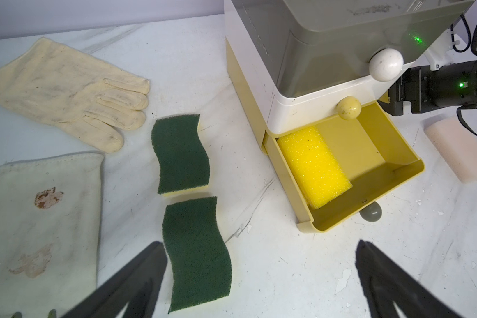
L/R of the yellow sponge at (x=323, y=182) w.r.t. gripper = right
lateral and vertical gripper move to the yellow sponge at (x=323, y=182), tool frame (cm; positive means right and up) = (9.1, -9.8)
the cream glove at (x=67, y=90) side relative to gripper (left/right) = left
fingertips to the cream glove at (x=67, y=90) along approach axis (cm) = 26.3
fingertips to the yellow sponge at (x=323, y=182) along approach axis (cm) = 17.6
